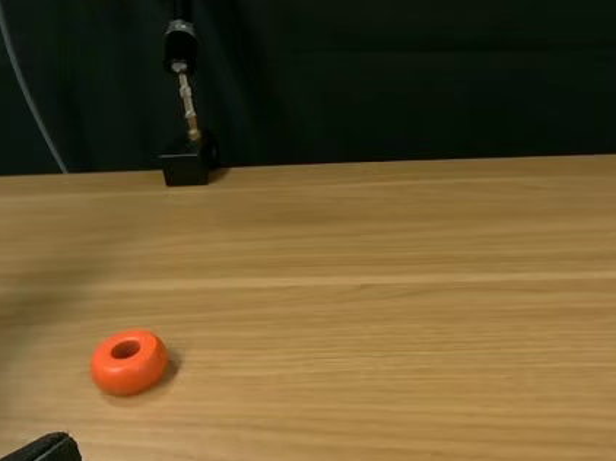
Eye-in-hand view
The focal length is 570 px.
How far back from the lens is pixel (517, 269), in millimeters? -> Pixel (517, 269) sits about 408 millimeters away.
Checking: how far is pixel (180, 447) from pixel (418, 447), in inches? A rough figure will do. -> Estimated: 5 inches.
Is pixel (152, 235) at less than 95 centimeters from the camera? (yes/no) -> Yes
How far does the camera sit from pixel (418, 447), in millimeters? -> It's about 278 millimeters away.
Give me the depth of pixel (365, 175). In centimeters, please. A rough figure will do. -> Close to 58 centimeters.
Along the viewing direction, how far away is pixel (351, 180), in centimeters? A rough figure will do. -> About 58 centimeters from the camera.
